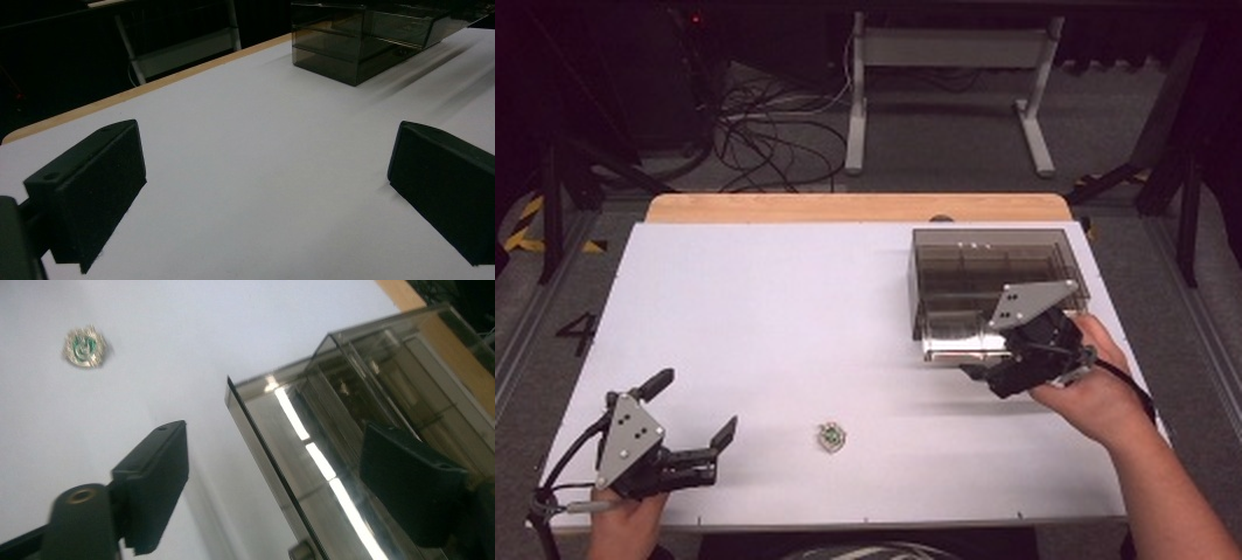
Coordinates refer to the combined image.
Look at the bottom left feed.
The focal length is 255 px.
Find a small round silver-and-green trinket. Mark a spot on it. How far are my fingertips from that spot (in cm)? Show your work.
Where the fingertips would meet: at (267, 435), depth ≈ 11.2 cm
Small round silver-and-green trinket: at (84, 345), depth ≈ 23.0 cm
Ahead = object depth - fingertip depth = 23.0 - 11.2 = 11.8 cm
Right of the fingertips ≈ -15.7 cm
Down from the fingertips ≈ -7.4 cm
Total distance = √(ahead² + right² + down²) = √(11.8² + (-15.7)² + (-7.4)²) = 21.0 cm
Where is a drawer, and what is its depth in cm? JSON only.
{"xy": [327, 473], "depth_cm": 23.0}
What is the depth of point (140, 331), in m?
0.262
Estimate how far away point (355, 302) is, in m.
0.351
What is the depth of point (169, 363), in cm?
25.3
